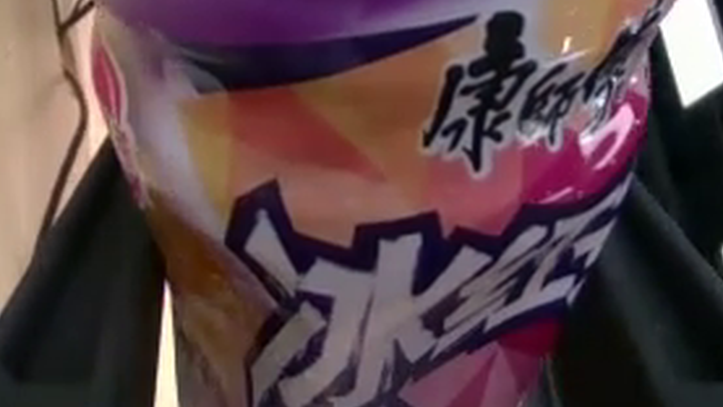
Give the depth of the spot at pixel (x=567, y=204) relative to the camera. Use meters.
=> 0.078 meters from the camera.
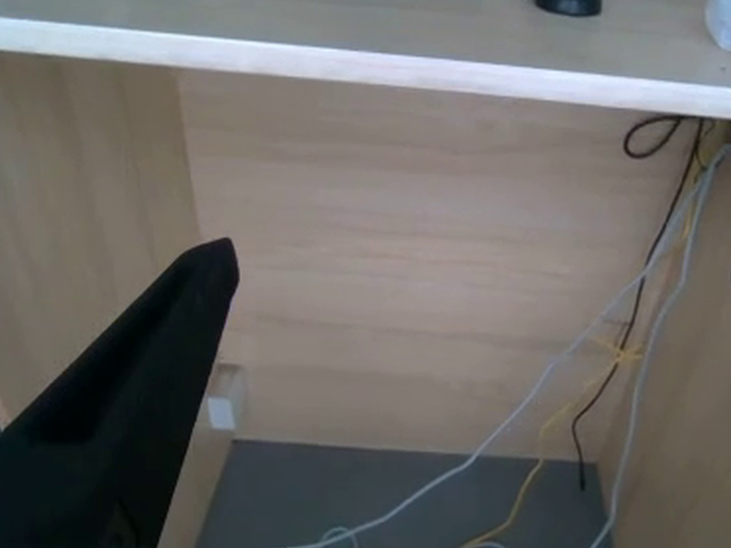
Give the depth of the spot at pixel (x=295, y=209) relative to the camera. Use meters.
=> 0.954 meters from the camera.
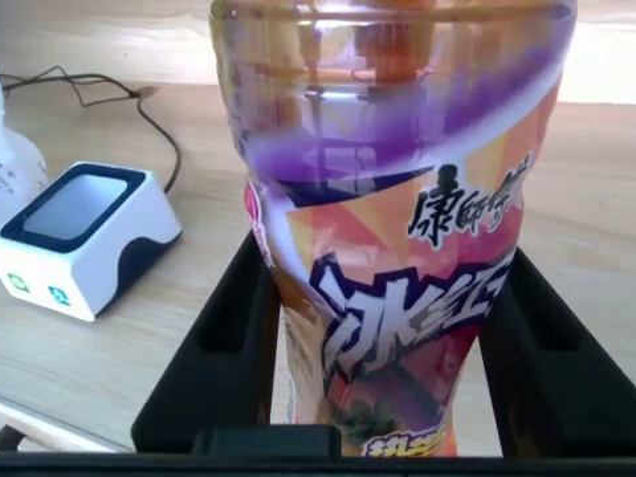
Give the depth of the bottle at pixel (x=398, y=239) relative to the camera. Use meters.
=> 0.075 meters from the camera.
